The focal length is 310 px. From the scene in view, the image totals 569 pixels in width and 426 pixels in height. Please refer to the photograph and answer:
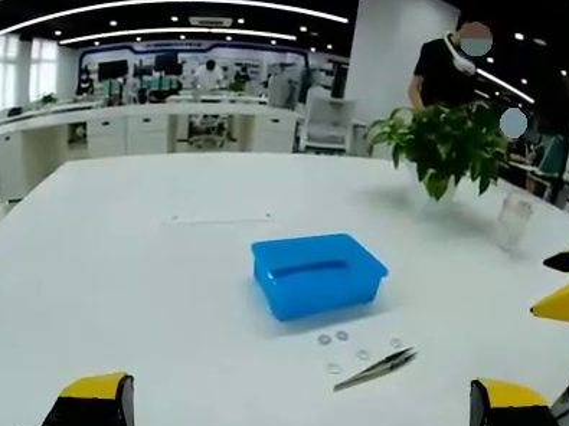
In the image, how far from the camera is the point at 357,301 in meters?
0.412

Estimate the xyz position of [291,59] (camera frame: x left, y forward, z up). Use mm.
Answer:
(-92, 5014, 2774)

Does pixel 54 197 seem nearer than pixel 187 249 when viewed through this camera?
No

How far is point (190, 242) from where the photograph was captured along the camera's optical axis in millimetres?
525

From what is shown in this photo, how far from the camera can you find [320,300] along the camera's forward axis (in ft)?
1.251

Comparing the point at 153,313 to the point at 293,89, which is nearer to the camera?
the point at 153,313

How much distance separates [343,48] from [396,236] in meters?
5.397

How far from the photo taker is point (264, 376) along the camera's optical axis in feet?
0.950

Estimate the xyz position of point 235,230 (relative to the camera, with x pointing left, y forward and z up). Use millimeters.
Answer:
(94, 579, -34)

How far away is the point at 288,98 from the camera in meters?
3.211

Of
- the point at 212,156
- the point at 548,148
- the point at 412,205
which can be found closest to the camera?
the point at 412,205

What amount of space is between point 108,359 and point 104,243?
271 millimetres

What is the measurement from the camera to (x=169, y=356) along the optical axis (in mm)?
296

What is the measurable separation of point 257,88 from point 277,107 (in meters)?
2.032

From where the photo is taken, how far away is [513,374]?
0.910 ft

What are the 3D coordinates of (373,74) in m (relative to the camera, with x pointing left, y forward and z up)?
(-0.978, 3.086, 1.585)

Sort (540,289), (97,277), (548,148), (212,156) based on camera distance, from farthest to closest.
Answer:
1. (548,148)
2. (212,156)
3. (540,289)
4. (97,277)

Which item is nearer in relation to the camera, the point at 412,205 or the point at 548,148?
the point at 412,205

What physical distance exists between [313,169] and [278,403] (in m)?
0.860

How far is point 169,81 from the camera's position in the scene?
14.859 ft

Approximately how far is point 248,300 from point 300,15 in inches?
220.53

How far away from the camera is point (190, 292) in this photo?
0.401 m

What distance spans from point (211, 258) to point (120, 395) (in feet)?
1.342
